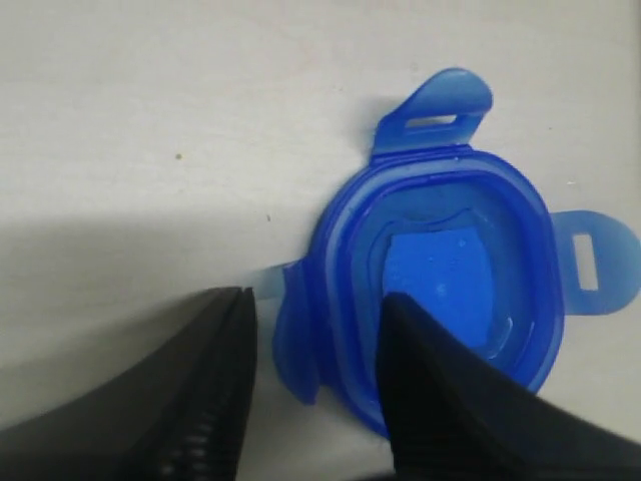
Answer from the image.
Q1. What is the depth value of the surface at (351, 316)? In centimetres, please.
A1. 13.2

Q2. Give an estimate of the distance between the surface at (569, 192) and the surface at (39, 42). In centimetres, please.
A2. 15.8

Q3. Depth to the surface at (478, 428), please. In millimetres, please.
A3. 67

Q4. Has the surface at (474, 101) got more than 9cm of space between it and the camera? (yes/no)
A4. yes

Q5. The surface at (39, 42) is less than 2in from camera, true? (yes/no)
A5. no

